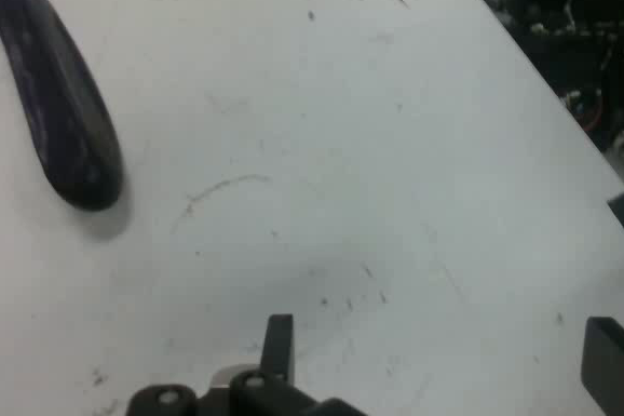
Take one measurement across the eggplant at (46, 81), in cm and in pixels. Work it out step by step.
Physical span ≈ 4.2 cm
Opposite edges: (18, 92), (87, 66)
Span in pixels = √((87 − 18)² + (92 − 66)²) = 74 px
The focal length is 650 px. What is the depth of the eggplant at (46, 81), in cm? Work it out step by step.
Depth = focal length × physical span ÷ span in pixels = 650 × 4.2 ÷ 74 = 36.9 cm
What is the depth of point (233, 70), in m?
0.393
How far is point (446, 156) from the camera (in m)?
0.374
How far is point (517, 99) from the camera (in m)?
0.373
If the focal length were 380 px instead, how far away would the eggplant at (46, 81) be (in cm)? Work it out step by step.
Depth = focal length × physical span ÷ span in pixels = 380 × 4.2 ÷ 74 = 21.6 cm
